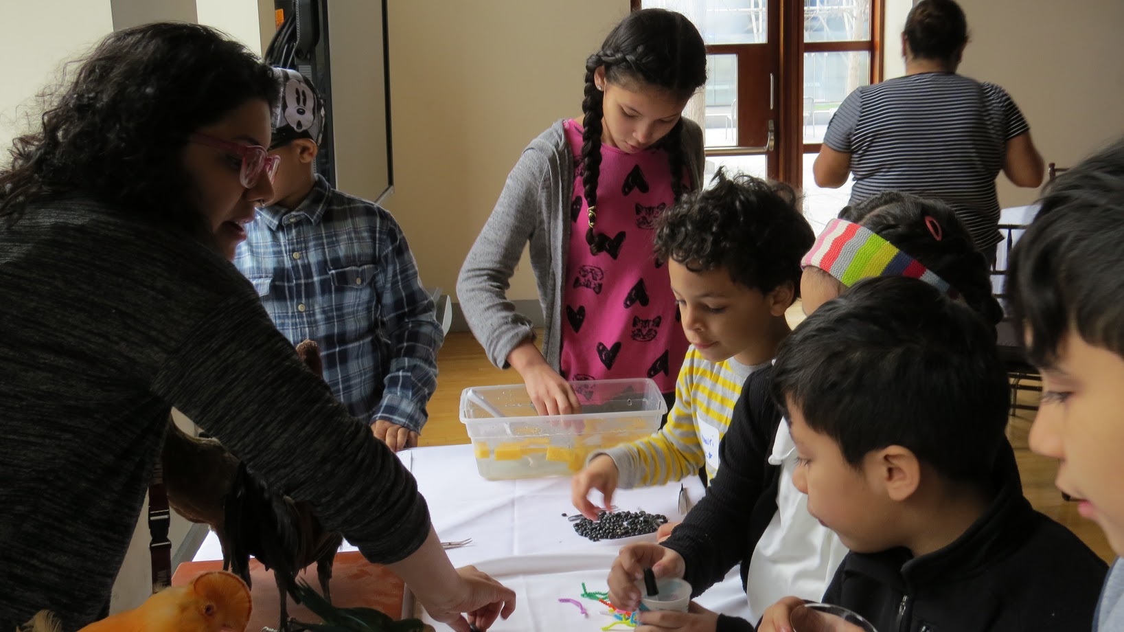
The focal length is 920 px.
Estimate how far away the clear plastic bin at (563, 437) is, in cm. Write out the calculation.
Edges: (461, 422), (668, 409)
True span: about 40.0 cm
Span in the image = sqrt((668 - 461)^2 + (422 - 409)^2) = 207 px
Distance = focal length * true span / span in the image = 920 * 40.0 / 207 = 177.8 cm
